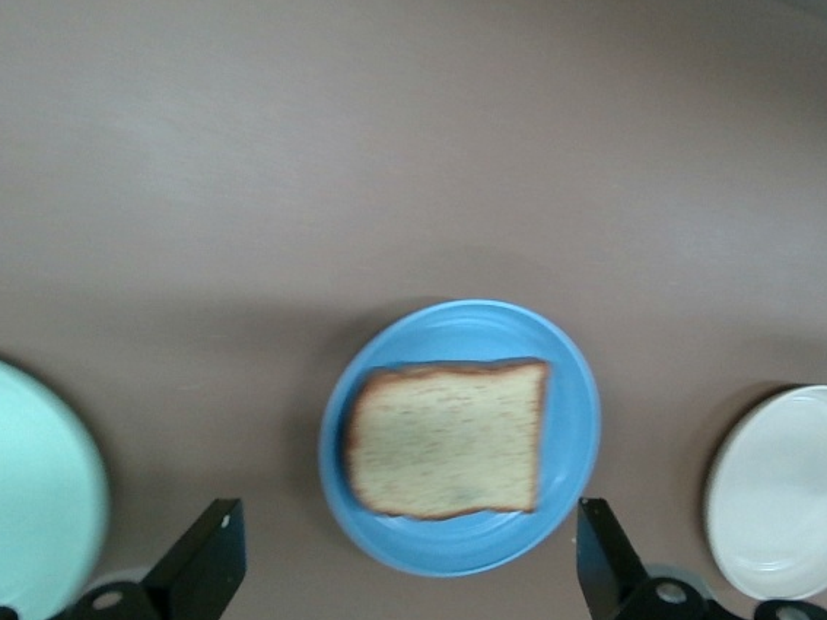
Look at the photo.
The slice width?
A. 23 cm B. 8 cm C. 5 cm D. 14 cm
D. 14 cm
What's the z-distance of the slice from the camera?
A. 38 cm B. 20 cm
A. 38 cm
